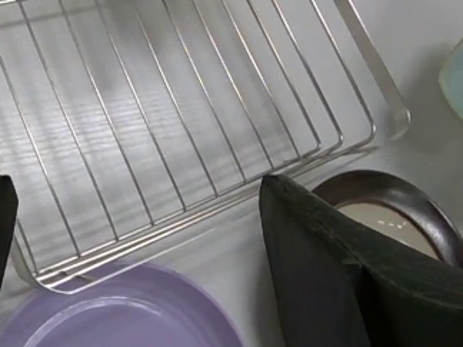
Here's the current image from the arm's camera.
<question>Is the claim 'the dish rack at (135, 109) is not on the left side of the photo' correct?</question>
<answer>no</answer>
<question>Is the dish rack at (135, 109) closer to the image's right edge than to its left edge?</question>
<answer>no</answer>
